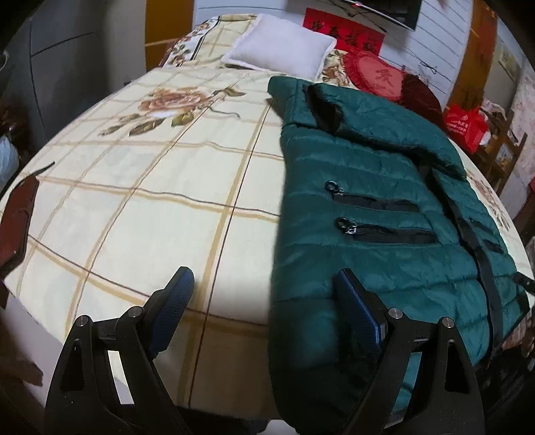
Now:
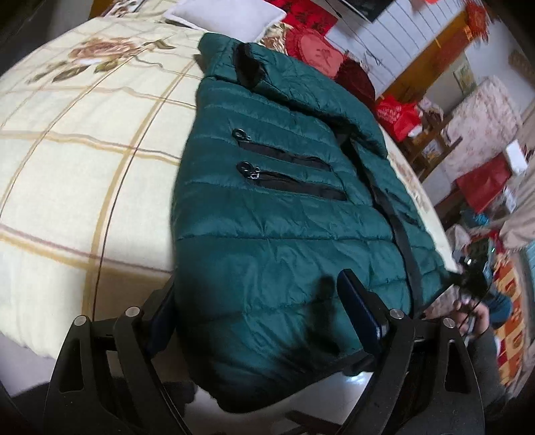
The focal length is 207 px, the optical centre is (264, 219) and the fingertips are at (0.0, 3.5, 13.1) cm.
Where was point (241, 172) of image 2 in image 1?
[339, 228]
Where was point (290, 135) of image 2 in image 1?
[378, 179]
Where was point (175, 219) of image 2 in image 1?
[279, 280]
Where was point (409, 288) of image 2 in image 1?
[490, 324]
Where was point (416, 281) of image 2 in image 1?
[497, 315]
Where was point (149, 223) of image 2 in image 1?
[253, 282]
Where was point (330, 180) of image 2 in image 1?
[420, 222]
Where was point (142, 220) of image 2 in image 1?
[246, 279]
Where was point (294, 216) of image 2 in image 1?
[389, 270]
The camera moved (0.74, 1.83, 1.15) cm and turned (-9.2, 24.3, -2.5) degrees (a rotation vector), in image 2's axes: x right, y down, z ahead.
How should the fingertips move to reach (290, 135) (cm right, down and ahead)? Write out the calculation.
Match in image 1: (378, 179)
Lens distortion: too large to triangulate
Depth ≈ 22.4 cm
Right of the camera ≈ 3.0 cm
Down from the camera ≈ -9.8 cm
Offset = (right, down, depth) - fingertips = (3.0, -9.8, 22.4) - (0.0, 3.5, 13.1) = (3.0, -13.3, 9.3) cm
If I closed now, would that point be between the fingertips? no
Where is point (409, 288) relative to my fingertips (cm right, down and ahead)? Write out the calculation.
Match in image 1: (490, 324)
Lens distortion: too large to triangulate
Depth ≈ 16.6 cm
Right of the camera ≈ 14.9 cm
Down from the camera ≈ 7.1 cm
Offset = (right, down, depth) - fingertips = (14.9, 7.1, 16.6) - (0.0, 3.5, 13.1) = (14.9, 3.6, 3.5) cm
If I closed now, would that point be between the fingertips? no
